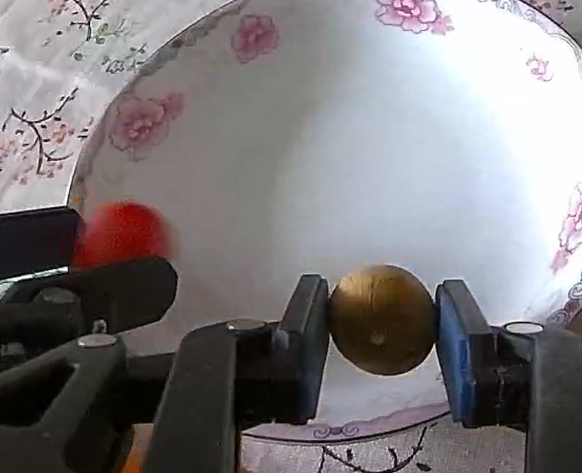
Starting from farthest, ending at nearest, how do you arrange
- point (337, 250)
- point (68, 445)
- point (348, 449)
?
point (337, 250) > point (348, 449) > point (68, 445)

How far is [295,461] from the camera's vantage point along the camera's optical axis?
0.196 metres

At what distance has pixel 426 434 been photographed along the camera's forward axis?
18.9 centimetres

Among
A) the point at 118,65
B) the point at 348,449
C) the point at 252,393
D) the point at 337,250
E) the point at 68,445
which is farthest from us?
the point at 118,65

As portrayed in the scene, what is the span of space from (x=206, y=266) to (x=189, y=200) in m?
0.029

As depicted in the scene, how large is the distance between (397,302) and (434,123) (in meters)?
0.120

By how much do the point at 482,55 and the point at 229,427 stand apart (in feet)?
0.649

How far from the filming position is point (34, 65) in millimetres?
327

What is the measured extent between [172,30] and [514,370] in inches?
10.58

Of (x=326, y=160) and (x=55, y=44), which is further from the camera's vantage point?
(x=55, y=44)

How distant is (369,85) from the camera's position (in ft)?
0.834

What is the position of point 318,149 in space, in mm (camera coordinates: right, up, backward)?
(10, 32, -247)

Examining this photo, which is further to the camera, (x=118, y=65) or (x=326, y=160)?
(x=118, y=65)

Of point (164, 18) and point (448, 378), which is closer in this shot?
point (448, 378)

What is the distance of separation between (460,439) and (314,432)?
0.047 m

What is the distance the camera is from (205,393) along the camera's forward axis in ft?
0.270

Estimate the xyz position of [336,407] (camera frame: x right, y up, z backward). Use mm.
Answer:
(11, -46, -179)

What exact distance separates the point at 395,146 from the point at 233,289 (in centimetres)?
7.6

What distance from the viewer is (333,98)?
25.6cm

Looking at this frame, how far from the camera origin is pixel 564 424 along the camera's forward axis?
7.1cm

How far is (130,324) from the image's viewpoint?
16.4 centimetres

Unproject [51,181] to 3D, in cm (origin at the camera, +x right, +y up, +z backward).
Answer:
(-10.4, 2.1, -28.0)

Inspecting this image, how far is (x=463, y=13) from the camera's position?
237mm
